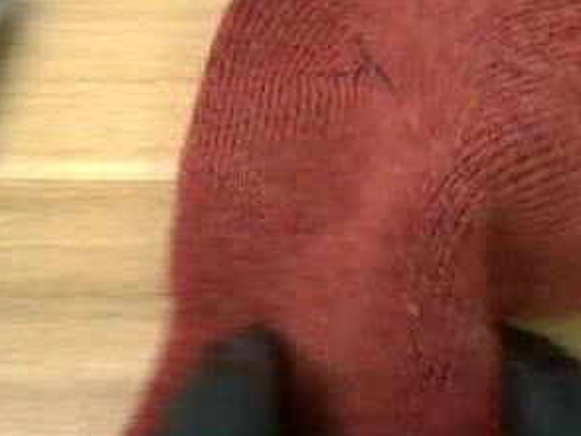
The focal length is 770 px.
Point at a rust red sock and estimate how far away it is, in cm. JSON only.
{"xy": [429, 156], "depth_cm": 9.1}
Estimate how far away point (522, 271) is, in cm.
9.2
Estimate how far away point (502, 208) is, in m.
0.09
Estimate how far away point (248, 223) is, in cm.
10.5
